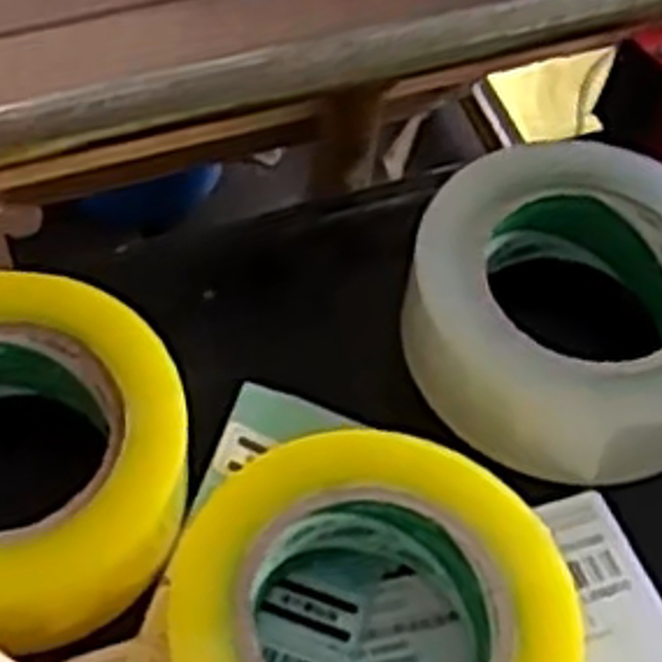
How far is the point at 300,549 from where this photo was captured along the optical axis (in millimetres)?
449

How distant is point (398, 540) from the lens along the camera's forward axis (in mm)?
454

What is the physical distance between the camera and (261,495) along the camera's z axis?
0.426 meters

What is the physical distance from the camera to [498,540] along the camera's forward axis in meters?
0.425

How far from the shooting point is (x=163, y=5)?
560 mm

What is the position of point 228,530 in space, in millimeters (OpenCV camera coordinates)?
(-33, 63, 420)

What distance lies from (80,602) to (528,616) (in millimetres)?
140

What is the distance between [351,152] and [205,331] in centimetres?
11.7

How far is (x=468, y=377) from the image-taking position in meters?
0.490

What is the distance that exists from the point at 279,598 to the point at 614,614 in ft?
0.372

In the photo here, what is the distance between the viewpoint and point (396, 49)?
0.509 m

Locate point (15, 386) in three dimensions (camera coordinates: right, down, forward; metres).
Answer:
(-0.120, 0.022, 0.486)

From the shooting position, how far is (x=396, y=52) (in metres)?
0.509

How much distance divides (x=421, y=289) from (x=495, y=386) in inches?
1.74

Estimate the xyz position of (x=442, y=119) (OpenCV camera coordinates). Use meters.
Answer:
(0.053, -0.101, 0.621)

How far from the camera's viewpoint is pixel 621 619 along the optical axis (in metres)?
0.467

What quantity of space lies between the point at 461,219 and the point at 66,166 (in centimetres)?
16.1
